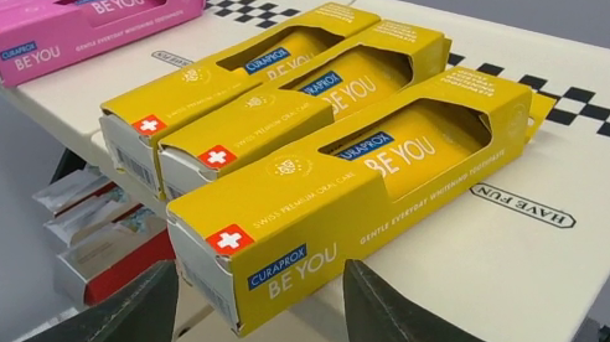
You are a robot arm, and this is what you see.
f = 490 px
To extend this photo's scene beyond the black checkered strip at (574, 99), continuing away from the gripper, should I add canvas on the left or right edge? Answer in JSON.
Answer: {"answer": "right"}
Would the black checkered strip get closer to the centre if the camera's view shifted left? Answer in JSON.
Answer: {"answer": "no"}
